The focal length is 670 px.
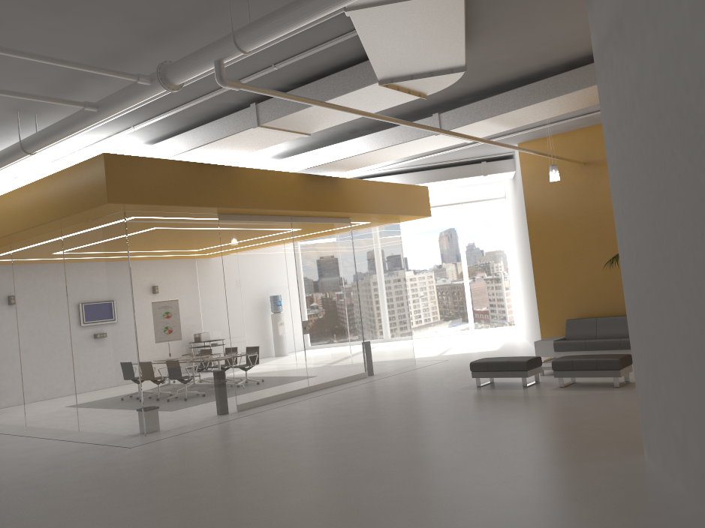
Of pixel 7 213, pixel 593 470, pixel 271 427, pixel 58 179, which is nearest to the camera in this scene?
pixel 593 470

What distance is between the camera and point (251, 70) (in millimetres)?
7965

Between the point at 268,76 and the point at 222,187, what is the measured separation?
278 centimetres

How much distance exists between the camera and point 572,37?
8.02 metres

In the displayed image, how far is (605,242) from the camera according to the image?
42.4 feet

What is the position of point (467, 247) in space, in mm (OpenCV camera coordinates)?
(3827, -562, 22133)

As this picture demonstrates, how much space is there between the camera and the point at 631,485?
511 cm

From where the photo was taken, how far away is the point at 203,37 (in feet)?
22.5

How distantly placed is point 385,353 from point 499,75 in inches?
268

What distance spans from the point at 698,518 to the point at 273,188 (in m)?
8.51

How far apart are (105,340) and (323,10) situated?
6.82 m

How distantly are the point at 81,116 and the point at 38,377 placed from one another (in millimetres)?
5912

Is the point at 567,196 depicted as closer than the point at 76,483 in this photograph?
No

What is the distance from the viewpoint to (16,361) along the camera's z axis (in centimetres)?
1214

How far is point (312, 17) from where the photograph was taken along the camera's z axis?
5.40 metres

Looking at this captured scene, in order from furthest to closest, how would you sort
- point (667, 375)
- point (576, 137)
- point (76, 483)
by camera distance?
point (576, 137) > point (76, 483) > point (667, 375)

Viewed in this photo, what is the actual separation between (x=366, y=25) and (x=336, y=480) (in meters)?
4.18

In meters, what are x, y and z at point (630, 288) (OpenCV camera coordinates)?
(2.39, 0.21, 5.69)

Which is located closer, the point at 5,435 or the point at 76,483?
the point at 76,483

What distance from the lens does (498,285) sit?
21.9 meters

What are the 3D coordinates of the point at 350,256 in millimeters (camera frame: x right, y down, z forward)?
(-30, -145, 13601)

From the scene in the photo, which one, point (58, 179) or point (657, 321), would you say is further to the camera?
point (58, 179)

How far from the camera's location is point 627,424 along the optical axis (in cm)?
711
